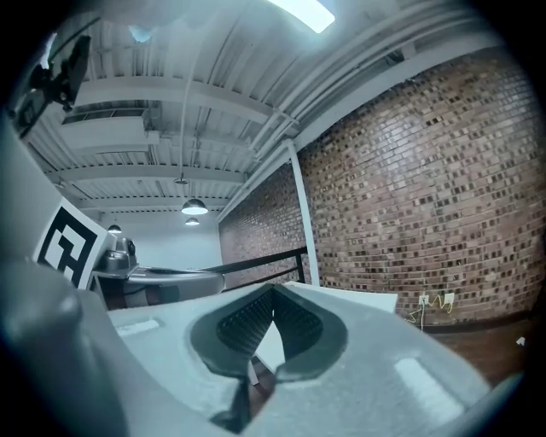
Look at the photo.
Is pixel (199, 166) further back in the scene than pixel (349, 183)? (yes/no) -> yes
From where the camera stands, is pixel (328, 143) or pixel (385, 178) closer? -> pixel (385, 178)
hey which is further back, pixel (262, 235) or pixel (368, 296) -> pixel (262, 235)
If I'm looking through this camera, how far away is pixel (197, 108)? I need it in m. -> ~1.27 m
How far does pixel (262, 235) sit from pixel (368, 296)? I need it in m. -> ~2.28 m
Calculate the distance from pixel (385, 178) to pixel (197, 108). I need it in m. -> ~2.36 m
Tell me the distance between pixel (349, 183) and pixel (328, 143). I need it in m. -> ~0.58 m
